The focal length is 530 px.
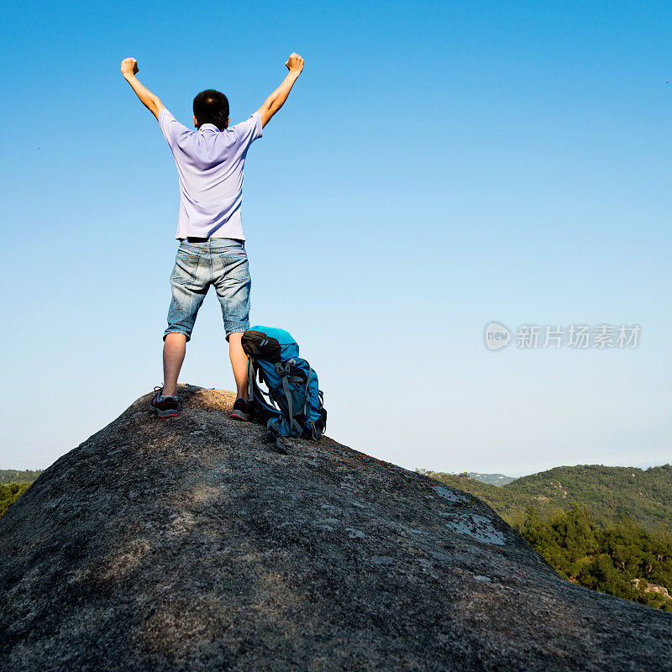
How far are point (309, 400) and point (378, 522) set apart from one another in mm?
2072

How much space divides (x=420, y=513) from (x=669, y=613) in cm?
204

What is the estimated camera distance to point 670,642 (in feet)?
8.26

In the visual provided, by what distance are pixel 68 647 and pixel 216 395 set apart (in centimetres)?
397

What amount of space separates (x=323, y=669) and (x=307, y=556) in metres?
0.86

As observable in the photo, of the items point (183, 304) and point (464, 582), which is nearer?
point (464, 582)

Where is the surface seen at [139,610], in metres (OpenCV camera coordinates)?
(-1.01, 1.41, 2.71)

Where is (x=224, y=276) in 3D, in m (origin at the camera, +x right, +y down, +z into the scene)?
(-1.20, -0.64, 5.66)

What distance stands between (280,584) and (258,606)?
0.20 m

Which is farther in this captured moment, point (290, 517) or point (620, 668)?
point (290, 517)

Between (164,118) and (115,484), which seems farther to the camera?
(164,118)

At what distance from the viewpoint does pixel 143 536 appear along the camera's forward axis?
335 centimetres

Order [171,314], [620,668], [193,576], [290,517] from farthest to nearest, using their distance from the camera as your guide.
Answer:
[171,314] → [290,517] → [193,576] → [620,668]

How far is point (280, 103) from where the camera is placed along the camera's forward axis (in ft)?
19.2

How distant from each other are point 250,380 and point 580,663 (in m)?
4.06

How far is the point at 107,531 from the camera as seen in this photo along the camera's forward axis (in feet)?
11.5

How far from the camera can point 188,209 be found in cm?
567

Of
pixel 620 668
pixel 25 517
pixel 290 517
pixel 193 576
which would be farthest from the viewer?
pixel 25 517

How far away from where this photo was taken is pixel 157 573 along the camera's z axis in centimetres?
297

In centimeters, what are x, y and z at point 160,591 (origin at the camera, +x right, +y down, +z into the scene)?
(-94, 136, 281)

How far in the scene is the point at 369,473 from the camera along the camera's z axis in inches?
208

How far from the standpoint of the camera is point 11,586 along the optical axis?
3205 mm

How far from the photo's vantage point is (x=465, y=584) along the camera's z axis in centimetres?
298
